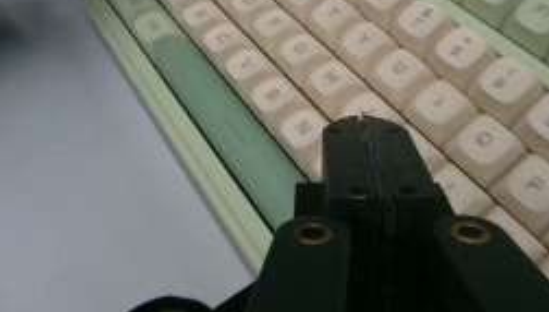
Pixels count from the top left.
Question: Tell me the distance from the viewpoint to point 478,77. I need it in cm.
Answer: 14.4

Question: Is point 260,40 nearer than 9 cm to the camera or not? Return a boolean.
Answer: false

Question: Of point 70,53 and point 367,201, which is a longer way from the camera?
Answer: point 70,53

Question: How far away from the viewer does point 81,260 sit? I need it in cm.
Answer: 19.1

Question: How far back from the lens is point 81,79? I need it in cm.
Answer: 24.1

